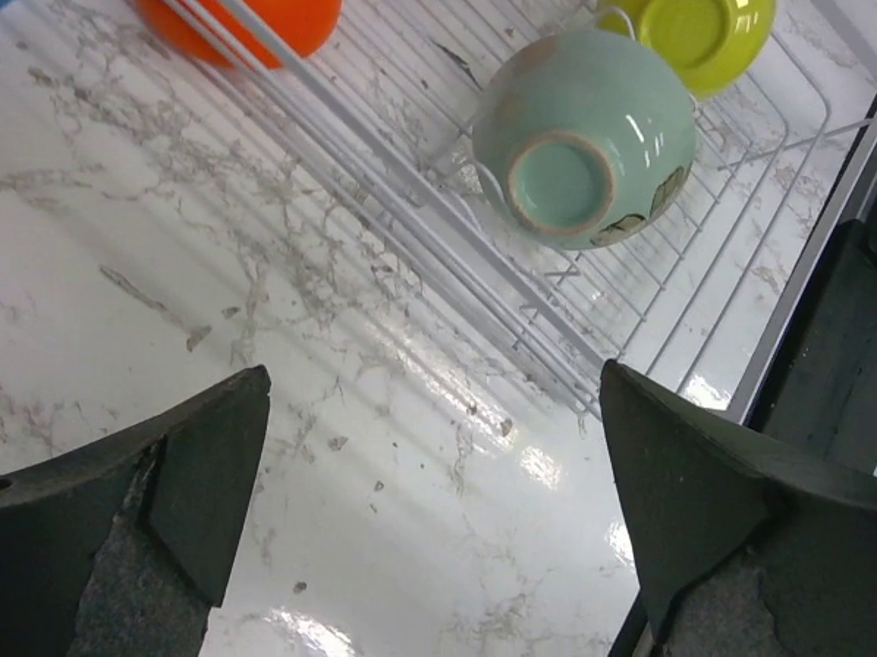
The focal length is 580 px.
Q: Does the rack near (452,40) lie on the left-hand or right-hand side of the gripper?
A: Right.
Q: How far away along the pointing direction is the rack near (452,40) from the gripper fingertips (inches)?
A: Around 12.0 in.
